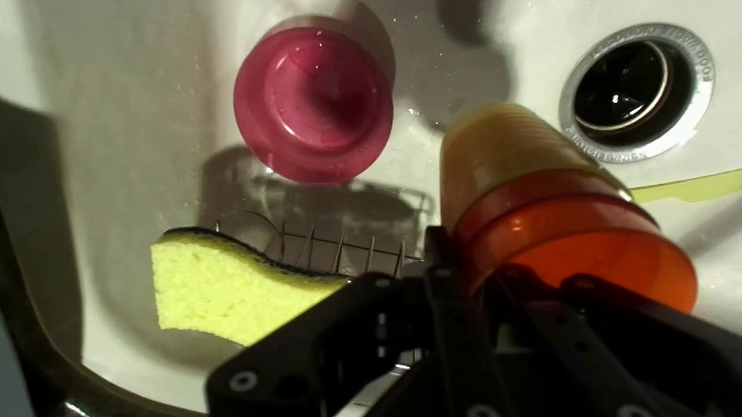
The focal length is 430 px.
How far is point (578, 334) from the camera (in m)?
0.092
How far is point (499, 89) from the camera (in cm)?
34.6
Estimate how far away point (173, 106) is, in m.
0.289
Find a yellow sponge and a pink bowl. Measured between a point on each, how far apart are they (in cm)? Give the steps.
Yellow sponge: at (230, 294), depth ≈ 25.5 cm
Pink bowl: at (313, 94), depth ≈ 35.3 cm
Gap in the image plane ≈ 15.1 cm
Depth gap = 35.3 - 25.5 = 9.8 cm
Distance = √(gap in the image plane² + depth gap²) = √(15.1² + 9.8²) = 18.0 cm
